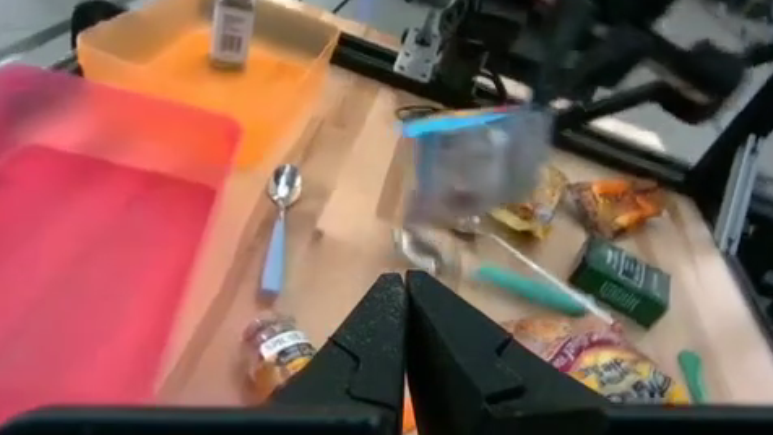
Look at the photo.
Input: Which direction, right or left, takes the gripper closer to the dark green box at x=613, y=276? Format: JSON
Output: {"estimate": "right"}
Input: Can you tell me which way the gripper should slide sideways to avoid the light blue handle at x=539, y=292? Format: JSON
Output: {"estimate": "left"}
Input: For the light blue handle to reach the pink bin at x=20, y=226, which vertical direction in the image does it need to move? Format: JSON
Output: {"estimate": "up"}
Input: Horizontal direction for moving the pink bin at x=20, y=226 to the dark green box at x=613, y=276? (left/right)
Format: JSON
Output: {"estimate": "right"}
